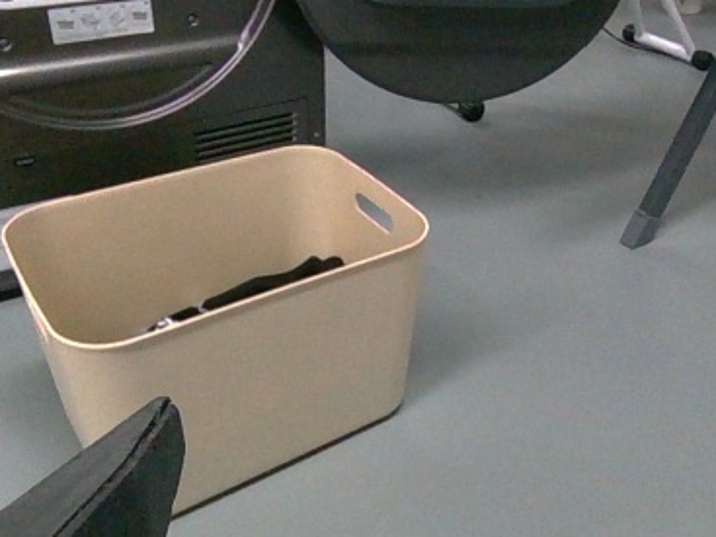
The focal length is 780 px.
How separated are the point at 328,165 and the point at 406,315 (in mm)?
240

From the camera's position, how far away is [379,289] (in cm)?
74.1

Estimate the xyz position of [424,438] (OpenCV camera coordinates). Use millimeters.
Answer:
(75, 190, 864)

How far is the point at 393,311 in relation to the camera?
30.21 inches

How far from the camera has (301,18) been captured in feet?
3.403

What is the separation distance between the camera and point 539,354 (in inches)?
39.54

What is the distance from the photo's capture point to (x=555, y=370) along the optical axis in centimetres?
97.7

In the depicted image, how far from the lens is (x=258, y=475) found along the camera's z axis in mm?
794

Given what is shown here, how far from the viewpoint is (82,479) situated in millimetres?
83

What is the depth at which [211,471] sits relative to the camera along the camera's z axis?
73.6 centimetres

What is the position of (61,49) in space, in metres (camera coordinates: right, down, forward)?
(-0.348, -0.258, 0.952)

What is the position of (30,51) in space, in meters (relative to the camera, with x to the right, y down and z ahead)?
(-0.379, -0.251, 0.939)

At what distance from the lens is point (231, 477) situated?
2.472ft
